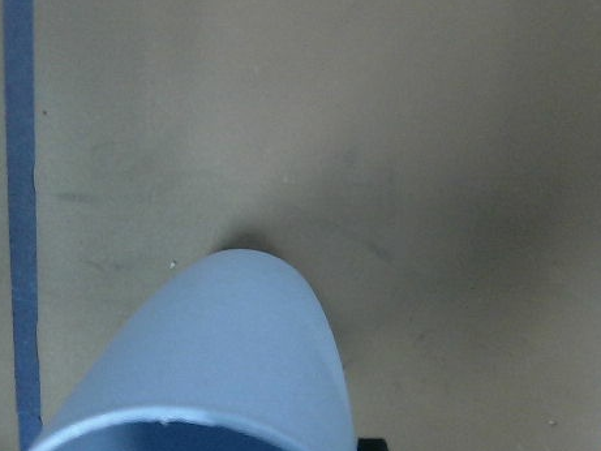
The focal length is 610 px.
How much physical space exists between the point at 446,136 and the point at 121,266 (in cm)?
12.4

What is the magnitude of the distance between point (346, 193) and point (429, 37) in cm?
5.7

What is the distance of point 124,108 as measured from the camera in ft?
0.68

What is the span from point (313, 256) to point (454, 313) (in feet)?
0.18

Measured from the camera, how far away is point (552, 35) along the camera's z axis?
19.5 centimetres

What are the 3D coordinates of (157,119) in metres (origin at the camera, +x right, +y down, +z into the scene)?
(-0.048, -0.036, 0.208)

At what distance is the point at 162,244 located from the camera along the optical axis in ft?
0.72

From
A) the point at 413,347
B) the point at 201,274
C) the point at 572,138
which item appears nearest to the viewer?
the point at 201,274

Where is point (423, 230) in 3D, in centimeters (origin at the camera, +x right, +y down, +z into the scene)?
(4.3, 0.2, 21.4)

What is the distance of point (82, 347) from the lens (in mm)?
233

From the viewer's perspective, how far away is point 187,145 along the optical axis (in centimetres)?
21.0

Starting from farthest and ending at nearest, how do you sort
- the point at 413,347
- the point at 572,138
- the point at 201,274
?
the point at 413,347 → the point at 572,138 → the point at 201,274

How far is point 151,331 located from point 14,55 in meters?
0.12

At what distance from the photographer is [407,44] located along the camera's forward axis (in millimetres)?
198

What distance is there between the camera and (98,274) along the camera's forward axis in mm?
224

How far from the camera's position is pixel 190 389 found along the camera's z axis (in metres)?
0.12

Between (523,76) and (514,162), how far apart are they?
0.092 feet

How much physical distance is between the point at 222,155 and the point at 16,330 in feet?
0.35

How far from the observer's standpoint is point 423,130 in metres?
0.20

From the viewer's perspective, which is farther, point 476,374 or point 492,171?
point 476,374

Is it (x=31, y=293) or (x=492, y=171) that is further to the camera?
(x=31, y=293)

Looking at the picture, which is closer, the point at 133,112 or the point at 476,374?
the point at 133,112

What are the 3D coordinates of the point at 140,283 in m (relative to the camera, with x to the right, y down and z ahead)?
(-0.059, 0.022, 0.224)
